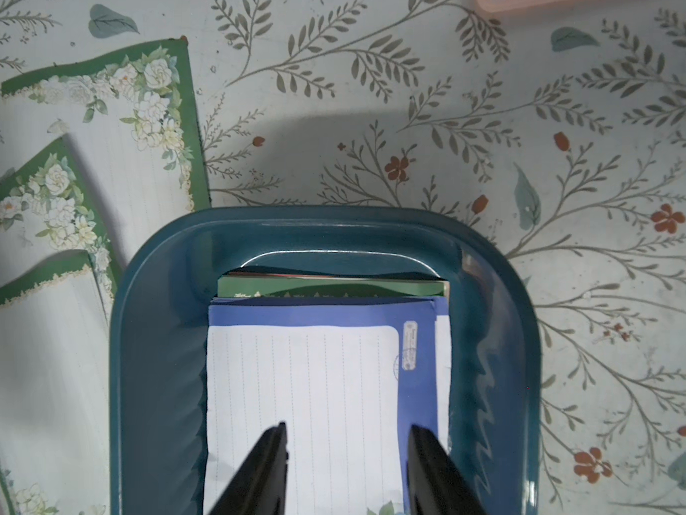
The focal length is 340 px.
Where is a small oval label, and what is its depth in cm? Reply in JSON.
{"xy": [409, 344], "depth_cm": 17.3}
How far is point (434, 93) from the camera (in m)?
0.181
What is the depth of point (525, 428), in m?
0.119
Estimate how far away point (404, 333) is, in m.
0.173
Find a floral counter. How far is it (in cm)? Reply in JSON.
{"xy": [664, 324], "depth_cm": 17.5}
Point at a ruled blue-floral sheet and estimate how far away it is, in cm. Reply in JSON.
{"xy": [302, 402], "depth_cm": 17.7}
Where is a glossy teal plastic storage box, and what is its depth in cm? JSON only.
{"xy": [157, 377], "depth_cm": 14.9}
